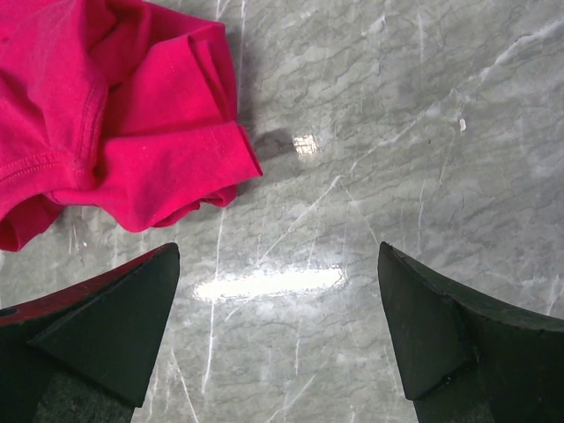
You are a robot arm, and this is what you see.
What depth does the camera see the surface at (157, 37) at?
230 millimeters.

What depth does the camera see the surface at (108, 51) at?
217 millimeters.

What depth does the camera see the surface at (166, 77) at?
214 millimeters.

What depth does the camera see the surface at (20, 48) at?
248 millimeters.

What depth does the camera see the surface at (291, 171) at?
251 millimeters.

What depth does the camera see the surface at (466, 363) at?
74 millimeters.

